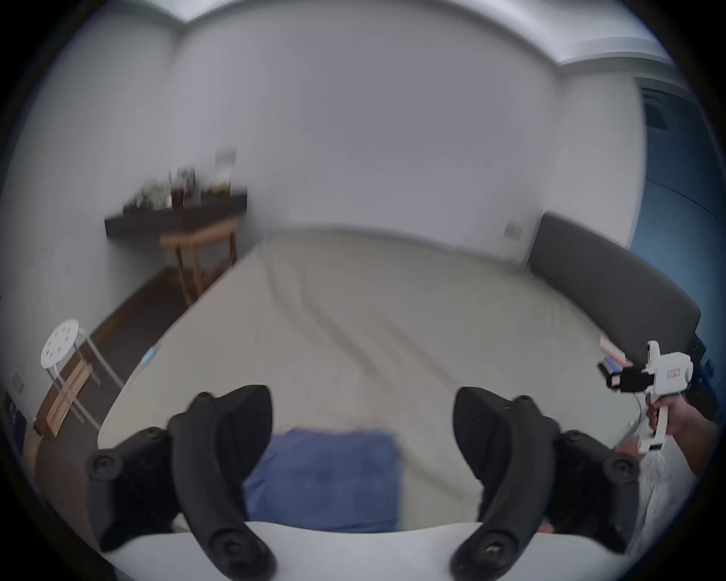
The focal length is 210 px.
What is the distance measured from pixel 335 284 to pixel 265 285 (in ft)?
0.780

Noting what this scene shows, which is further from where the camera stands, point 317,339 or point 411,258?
point 411,258

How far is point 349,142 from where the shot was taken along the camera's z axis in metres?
1.106

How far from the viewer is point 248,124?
991 mm

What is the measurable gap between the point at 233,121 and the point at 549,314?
2.142 m

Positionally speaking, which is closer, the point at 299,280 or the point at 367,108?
the point at 299,280

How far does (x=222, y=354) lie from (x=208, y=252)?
98.4 cm

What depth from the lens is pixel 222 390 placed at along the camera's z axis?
0.315 metres

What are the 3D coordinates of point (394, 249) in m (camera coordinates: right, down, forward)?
(0.173, -0.235, 1.178)

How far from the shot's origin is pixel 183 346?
1.233 ft

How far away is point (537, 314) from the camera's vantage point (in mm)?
730

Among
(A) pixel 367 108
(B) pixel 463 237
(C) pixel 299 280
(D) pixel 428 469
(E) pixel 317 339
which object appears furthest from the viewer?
(B) pixel 463 237

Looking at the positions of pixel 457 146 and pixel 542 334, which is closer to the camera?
pixel 542 334

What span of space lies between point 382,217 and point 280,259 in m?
0.760

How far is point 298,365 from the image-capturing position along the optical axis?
0.407m

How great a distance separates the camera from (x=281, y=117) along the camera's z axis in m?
0.994

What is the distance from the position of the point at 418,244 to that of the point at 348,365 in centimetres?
110.1

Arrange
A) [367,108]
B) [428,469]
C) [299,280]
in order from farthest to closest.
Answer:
[367,108]
[299,280]
[428,469]

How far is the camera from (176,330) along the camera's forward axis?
41.4 cm

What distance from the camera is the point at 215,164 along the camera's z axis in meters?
1.100

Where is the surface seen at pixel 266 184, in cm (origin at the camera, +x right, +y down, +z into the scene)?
(-63.5, -69.8, 121.0)

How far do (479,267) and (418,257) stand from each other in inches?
15.22

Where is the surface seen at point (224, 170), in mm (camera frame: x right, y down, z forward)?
(-960, -834, 1129)
